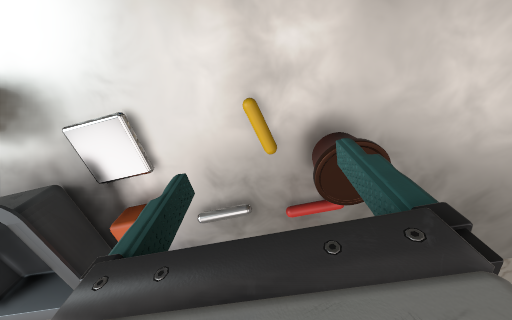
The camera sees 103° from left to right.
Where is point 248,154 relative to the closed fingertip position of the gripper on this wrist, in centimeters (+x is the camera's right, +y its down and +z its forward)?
(-1.4, -1.4, 13.5)

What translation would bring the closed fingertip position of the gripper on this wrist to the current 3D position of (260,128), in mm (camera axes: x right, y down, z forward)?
(2, -45, 99)

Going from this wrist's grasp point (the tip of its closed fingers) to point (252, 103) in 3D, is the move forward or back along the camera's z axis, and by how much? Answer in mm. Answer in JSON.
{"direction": "forward", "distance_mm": 87}

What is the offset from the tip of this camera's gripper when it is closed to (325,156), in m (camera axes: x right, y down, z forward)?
(0.072, -0.010, 0.068)

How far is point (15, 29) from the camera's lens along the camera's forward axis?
0.225 meters

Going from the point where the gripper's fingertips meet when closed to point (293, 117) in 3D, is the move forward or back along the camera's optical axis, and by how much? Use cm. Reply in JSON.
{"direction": "forward", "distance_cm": 11.0}

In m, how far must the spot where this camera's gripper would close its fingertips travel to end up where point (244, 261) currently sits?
0.097

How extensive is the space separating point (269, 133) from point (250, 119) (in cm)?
3.0

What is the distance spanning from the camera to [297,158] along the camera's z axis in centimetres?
28.9

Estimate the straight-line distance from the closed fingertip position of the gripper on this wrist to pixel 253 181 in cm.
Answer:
15.7

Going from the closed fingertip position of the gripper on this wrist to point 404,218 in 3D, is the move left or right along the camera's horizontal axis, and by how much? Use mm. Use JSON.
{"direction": "right", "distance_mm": 38}

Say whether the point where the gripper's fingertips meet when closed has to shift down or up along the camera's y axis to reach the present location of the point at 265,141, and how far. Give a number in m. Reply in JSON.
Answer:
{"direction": "up", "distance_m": 0.030}

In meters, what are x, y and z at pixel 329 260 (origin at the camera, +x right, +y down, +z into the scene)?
(0.019, 0.026, 0.052)

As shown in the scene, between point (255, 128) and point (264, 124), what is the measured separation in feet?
0.040

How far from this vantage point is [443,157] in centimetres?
28.4

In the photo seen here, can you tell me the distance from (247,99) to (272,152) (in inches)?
2.90

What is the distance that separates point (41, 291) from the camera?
365 millimetres

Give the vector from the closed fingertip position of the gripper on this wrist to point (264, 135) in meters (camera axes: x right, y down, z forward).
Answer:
(0.007, -0.037, 0.103)

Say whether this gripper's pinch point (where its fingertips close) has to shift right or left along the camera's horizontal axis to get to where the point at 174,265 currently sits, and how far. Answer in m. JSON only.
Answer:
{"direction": "left", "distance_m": 0.028}

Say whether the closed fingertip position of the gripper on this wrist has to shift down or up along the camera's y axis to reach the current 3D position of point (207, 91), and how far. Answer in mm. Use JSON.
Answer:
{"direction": "up", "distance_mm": 90}
